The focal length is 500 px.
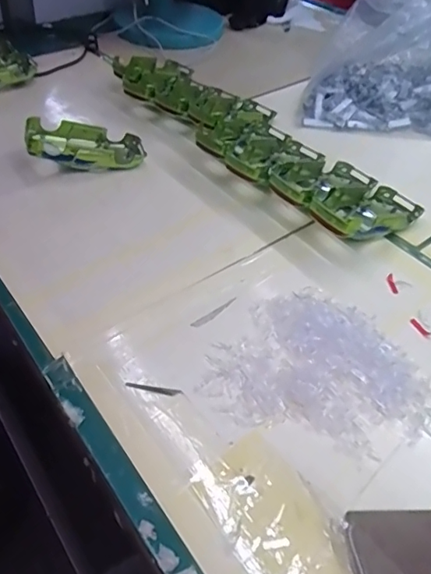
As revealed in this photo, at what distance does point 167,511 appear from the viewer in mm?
312

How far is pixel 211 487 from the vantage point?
0.323 m

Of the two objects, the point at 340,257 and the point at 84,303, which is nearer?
the point at 84,303

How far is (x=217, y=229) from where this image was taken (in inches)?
19.12

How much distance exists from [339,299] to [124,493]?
23.2 cm

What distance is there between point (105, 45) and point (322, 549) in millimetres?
743

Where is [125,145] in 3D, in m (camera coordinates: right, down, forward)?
(-0.106, -0.166, 0.564)

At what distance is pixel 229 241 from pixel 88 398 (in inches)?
7.86

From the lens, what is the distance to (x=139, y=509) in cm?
30.9

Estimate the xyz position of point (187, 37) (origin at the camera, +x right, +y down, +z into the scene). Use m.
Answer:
(-0.046, -0.419, 0.793)

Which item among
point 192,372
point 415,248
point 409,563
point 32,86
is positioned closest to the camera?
point 409,563

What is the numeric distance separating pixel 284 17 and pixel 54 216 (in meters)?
0.692

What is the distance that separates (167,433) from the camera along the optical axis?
34.2 cm

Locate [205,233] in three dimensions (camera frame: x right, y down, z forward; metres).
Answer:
(-0.010, -0.052, 0.479)

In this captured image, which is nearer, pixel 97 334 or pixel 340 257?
pixel 97 334

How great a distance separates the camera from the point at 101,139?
0.551 meters

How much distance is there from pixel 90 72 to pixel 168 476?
1.954 feet

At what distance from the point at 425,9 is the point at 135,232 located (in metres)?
0.496

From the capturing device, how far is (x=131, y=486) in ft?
1.046

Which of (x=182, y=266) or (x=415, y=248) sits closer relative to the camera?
(x=182, y=266)

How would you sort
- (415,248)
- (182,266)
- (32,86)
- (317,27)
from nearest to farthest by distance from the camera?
(182,266)
(415,248)
(32,86)
(317,27)

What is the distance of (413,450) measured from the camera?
35.8cm

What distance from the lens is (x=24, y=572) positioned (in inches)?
41.57
